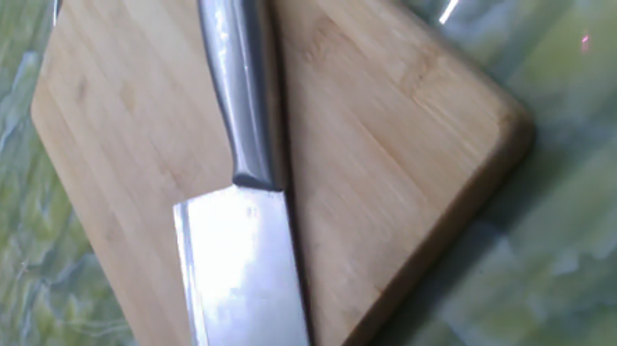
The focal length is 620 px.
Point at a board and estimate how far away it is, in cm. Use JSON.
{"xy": [412, 133], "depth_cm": 22.0}
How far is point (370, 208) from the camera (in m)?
0.235
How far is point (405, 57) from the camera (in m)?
0.223
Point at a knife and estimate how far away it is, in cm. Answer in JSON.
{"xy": [233, 222], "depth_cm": 24.8}
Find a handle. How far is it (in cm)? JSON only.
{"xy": [236, 22], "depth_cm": 26.1}
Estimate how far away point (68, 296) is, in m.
0.479
